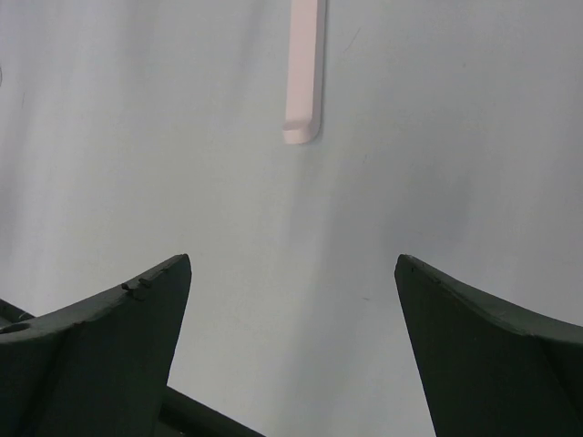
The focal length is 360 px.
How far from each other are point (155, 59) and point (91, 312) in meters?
0.444

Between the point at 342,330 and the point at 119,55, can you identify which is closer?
the point at 342,330

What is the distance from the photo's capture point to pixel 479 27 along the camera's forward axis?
295mm

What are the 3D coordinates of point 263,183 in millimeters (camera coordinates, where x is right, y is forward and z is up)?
(-33, 371, 39)

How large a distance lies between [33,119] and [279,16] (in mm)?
428

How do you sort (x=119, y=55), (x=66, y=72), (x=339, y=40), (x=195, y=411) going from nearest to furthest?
(x=339, y=40), (x=195, y=411), (x=119, y=55), (x=66, y=72)

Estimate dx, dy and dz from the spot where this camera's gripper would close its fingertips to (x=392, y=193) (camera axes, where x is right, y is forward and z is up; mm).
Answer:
(87, 167, 41)

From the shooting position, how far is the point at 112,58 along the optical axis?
480 mm

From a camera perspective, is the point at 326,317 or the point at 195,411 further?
the point at 195,411

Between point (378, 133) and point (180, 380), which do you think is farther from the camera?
point (180, 380)

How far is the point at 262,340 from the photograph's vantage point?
0.361 meters

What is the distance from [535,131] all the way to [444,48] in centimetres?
10.3

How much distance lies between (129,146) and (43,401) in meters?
0.444

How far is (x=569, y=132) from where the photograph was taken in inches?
10.44

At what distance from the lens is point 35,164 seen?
536 mm

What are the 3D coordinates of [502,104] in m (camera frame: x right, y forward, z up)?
(0.167, 0.285, 0.094)

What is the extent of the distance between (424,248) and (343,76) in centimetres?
17.8

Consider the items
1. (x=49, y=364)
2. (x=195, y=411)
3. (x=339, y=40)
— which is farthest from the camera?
(x=195, y=411)

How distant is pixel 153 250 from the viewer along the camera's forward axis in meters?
0.428

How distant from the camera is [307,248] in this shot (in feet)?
1.136

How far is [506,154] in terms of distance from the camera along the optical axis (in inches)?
11.08

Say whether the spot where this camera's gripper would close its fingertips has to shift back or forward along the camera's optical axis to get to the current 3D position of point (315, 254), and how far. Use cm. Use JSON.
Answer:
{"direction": "forward", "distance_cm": 19.3}

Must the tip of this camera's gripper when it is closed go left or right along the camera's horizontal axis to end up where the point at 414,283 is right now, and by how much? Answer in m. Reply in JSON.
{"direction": "right", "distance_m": 0.044}

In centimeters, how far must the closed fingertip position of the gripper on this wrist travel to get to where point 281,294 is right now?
21.3

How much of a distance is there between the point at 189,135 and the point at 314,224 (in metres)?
0.189

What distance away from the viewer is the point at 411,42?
31.7cm

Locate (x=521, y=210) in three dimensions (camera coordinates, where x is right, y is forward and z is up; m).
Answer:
(0.176, 0.275, 0.008)
